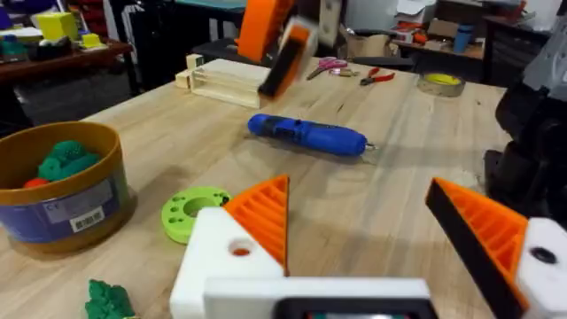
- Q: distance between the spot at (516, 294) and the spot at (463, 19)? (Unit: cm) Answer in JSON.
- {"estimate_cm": 243.6}
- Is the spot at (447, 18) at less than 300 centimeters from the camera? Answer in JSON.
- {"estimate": true}
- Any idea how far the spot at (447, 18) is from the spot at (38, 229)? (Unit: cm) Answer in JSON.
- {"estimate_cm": 246.9}
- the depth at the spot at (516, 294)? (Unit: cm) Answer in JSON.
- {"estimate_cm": 13.2}
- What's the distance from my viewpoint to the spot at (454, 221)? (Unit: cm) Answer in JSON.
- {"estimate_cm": 17.4}
